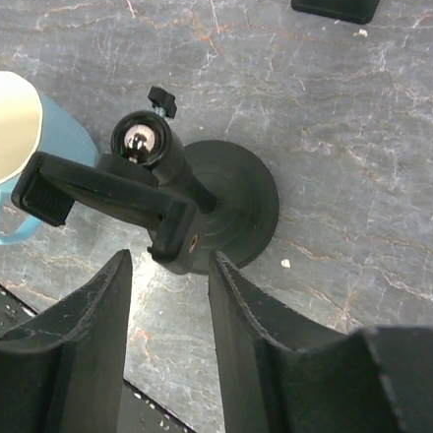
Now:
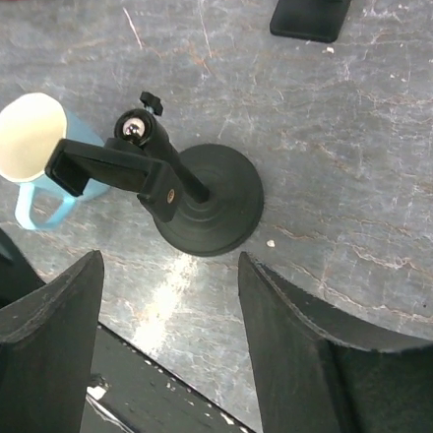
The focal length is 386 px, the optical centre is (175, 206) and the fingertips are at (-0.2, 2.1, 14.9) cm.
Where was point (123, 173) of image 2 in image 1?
[126, 209]
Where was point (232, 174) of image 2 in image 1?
[243, 179]
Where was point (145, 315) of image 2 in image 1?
[135, 340]
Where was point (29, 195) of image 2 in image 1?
out of view
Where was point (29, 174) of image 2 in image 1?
out of view
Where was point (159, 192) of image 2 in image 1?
[181, 242]
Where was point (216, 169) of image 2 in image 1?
[224, 173]
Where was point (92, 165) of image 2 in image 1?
[81, 194]
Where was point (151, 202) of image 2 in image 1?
[170, 255]
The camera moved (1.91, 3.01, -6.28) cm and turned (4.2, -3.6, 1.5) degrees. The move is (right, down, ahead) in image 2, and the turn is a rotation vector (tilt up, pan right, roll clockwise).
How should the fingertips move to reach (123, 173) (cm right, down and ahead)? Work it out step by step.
In image 1: (126, 209)
Lens distortion: small
Without the rotation = (126, 209) rotated by (-4.2, 3.6, -1.5) degrees = (151, 238)
Shift in y = 238 - 173 = 65 px
Pixels from centre = 238 - 206 = 32 px
Depth = (focal length × move down - pixels from centre × move ahead) / shift = (386 × 3.01 - 32 × (-6.28)) / 65 = (1161.86 - (-200.96)) / 65 = 1362.82 / 65 = 21.0 cm
Right of the camera = (x - centre x) × depth / focal length = (123 - 175) × 21.0 / 386 = -2.8 cm
Down from the camera = (y - centre y) × depth / focal length = (173 - 206) × 21.0 / 386 = -1.8 cm
Offset = (right, down, depth) - fingertips = (-2.8, -1.8, 21.0) - (-0.2, 2.1, 14.9) = (-2.6, -3.9, 6.1) cm
Between the fingers? no
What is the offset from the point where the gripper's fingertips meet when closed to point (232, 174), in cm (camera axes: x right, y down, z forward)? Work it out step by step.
In image 1: (243, 179)
Lens distortion: small
Without the rotation = (243, 179) rotated by (-4.2, 3.6, -1.5) degrees = (268, 205)
Shift in x = 268 - 232 = 36 px
Pixels from centre = 268 - 175 = 93 px
Depth = (focal length × move right - pixels from centre × move ahead) / shift = (386 × 1.91 - 93 × (-6.28)) / 36 = (737.26 - (-584.04)) / 36 = 1321.3 / 36 = 36.7 cm
Right of the camera = (x - centre x) × depth / focal length = (232 - 175) × 36.7 / 386 = 5.4 cm
Down from the camera = (y - centre y) × depth / focal length = (174 - 206) × 36.7 / 386 = -3.0 cm
Offset = (right, down, depth) - fingertips = (5.4, -3.0, 36.7) - (-0.2, 2.1, 14.9) = (5.6, -5.1, 21.8) cm
Between the fingers? no
